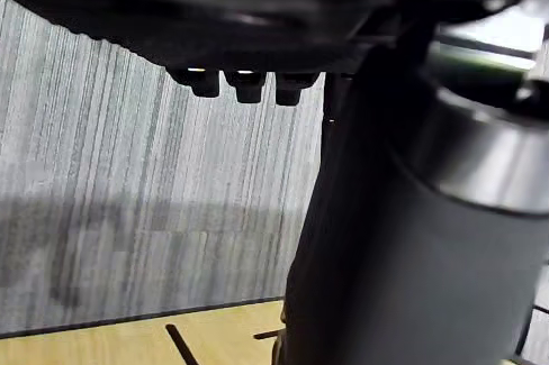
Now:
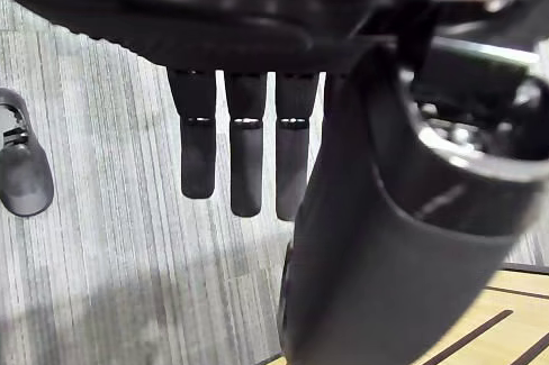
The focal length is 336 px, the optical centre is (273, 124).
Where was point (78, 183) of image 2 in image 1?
[16, 86]
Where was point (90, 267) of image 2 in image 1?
[2, 174]
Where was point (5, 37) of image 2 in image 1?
out of view
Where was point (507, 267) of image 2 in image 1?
hidden
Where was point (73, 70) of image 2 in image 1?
out of view
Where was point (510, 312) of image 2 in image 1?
hidden
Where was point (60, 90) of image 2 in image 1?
out of view
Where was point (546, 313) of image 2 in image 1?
hidden
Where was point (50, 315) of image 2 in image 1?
out of view
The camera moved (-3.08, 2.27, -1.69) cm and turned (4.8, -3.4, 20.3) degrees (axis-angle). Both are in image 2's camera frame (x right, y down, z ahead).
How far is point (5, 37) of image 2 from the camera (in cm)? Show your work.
In image 1: out of view, so can't triangulate
Depth by eye ~ 54.5 cm
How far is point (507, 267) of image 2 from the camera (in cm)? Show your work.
In image 1: hidden, so can't triangulate
Depth by eye ~ 73.8 cm
